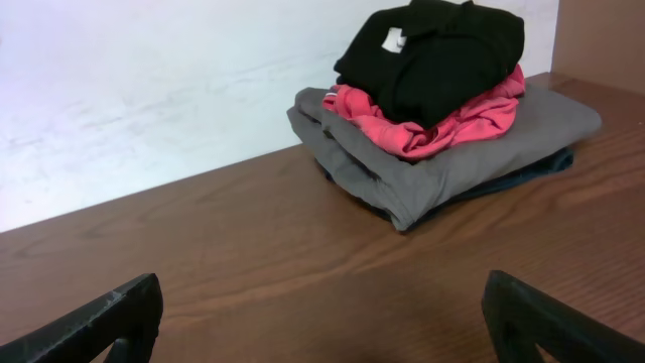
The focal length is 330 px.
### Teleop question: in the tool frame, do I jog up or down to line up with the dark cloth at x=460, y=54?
up

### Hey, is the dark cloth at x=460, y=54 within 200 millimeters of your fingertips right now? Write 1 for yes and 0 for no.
0

